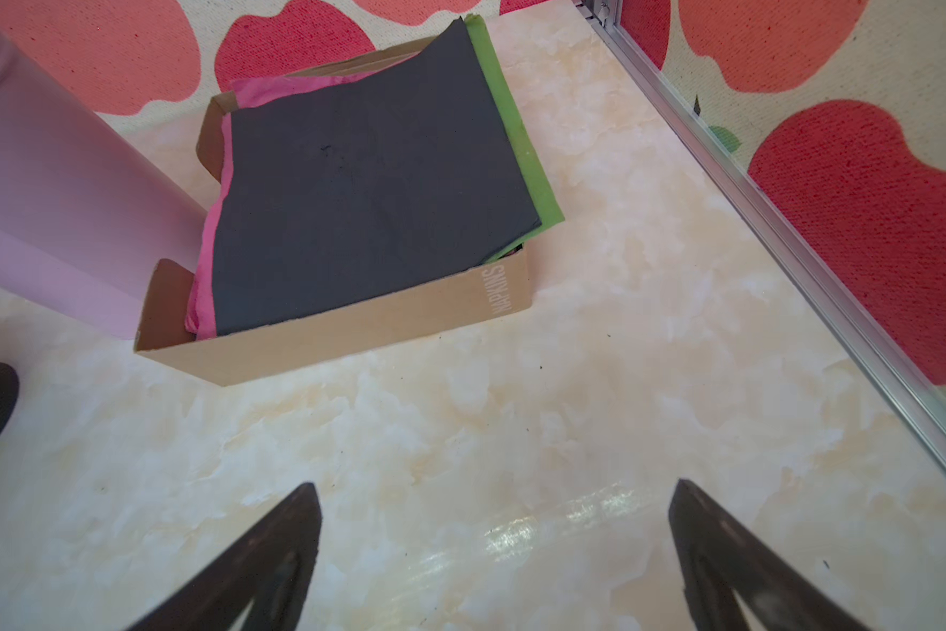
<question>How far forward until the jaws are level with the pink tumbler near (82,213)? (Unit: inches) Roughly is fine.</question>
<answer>around 5 inches</answer>
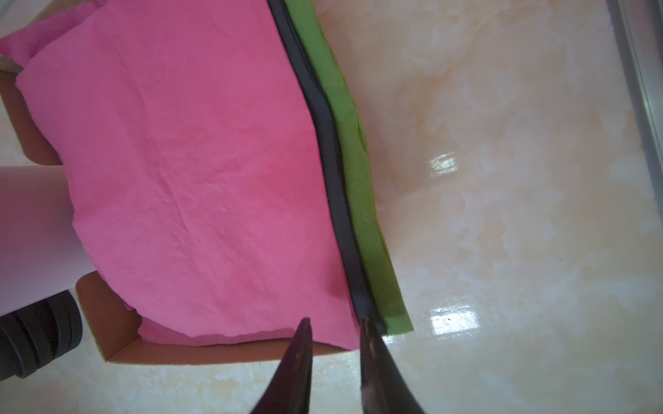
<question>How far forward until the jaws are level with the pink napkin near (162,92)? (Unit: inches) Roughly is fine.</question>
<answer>around 3 inches</answer>
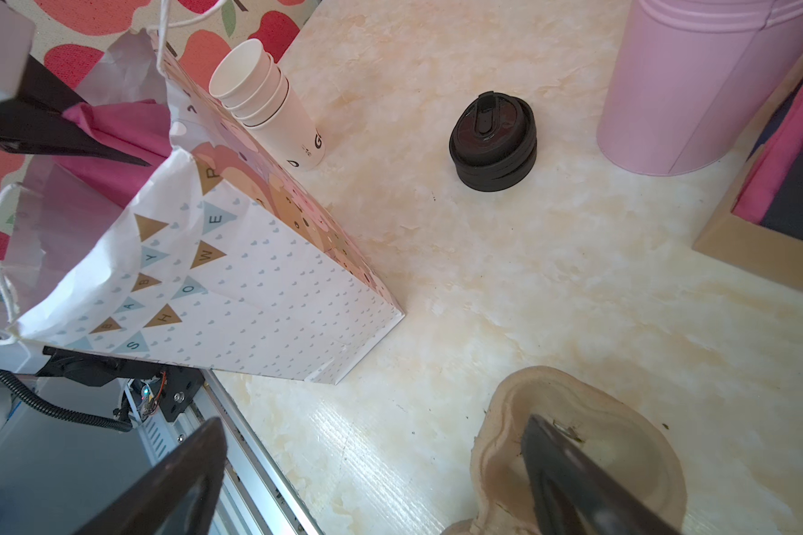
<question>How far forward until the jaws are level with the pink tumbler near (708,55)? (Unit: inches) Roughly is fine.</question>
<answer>around 7 inches</answer>
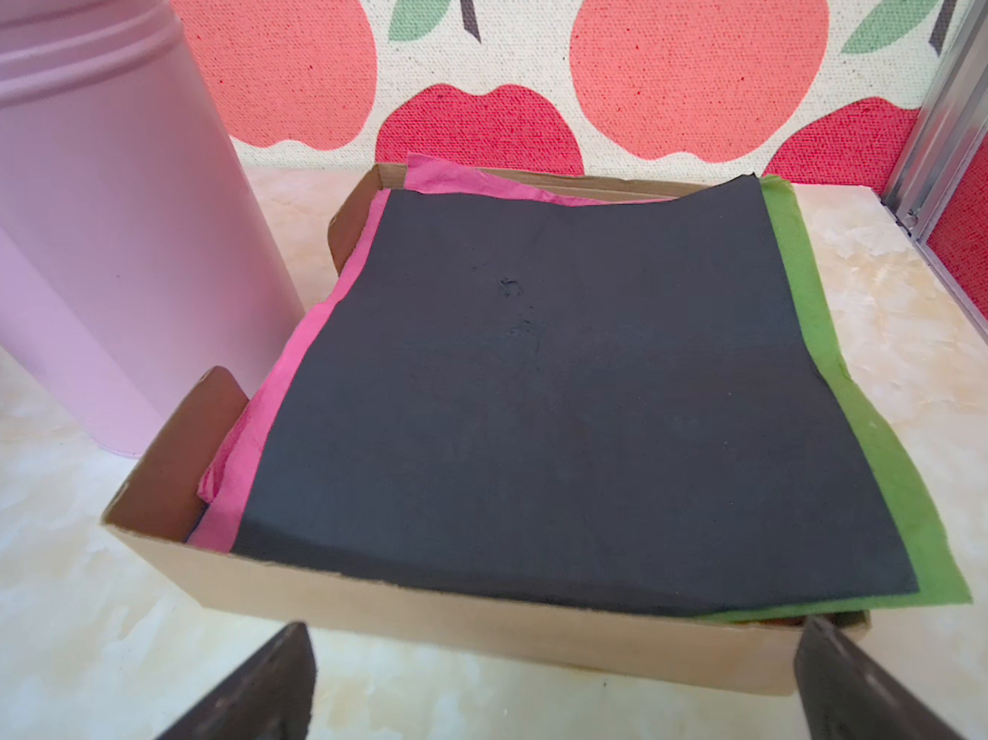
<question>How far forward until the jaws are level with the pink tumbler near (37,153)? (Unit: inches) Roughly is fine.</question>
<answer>around 3 inches</answer>
